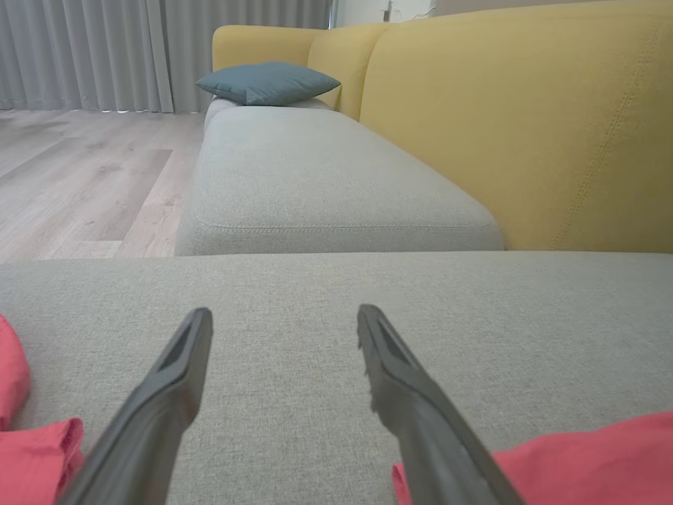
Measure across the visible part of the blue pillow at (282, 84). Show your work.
Real size: about 66.1 cm
Edge pixels: (196, 84), (340, 84)
Apparent size = 340 - 196 = 144 px
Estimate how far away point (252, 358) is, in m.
0.261
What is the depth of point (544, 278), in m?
0.376
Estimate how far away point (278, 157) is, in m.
0.778
